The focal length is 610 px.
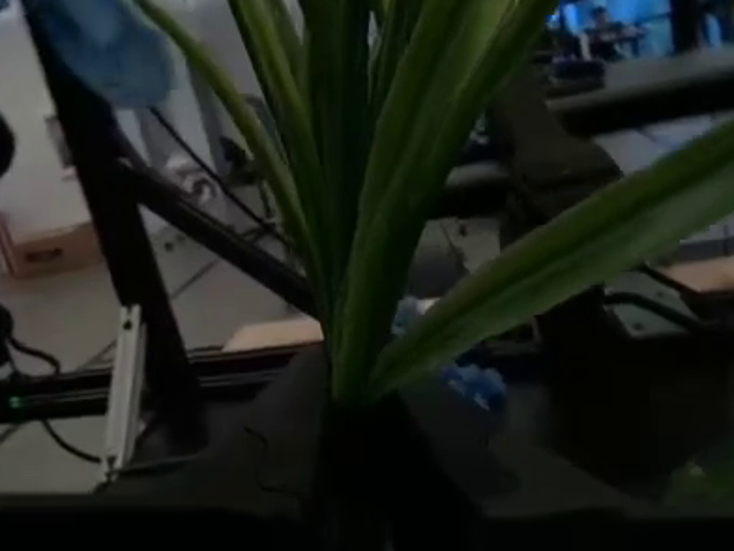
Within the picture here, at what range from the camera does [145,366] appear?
529 millimetres

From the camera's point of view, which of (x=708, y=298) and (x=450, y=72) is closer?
(x=450, y=72)

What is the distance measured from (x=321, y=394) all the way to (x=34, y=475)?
97.38 inches

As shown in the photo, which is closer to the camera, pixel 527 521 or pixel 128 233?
pixel 527 521

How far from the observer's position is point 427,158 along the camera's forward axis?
8.9cm

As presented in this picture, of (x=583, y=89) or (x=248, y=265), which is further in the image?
(x=583, y=89)

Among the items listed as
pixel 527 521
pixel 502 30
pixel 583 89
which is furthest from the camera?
pixel 583 89

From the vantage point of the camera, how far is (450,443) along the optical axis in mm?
72

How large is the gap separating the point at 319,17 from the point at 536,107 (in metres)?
0.459

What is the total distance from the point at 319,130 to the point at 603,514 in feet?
0.227

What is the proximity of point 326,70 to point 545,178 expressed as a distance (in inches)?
14.83

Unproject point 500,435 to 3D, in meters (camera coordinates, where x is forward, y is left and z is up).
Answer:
(0.074, -0.015, -0.019)

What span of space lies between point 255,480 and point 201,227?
18.34 inches

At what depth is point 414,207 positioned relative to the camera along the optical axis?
0.090 m

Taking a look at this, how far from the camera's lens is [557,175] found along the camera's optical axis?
0.446 meters

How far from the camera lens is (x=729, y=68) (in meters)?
0.871

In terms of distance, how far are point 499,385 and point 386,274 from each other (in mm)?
393

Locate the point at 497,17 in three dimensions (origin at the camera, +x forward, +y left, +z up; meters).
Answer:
(0.086, -0.018, 0.035)

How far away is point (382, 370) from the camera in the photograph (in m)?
0.091

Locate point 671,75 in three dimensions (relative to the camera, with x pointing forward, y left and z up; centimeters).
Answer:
(92.0, -43.1, 28.5)

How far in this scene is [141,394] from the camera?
20.30 inches

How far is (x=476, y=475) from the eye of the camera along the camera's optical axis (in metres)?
0.065

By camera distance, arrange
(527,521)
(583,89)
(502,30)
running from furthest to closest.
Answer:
(583,89), (502,30), (527,521)
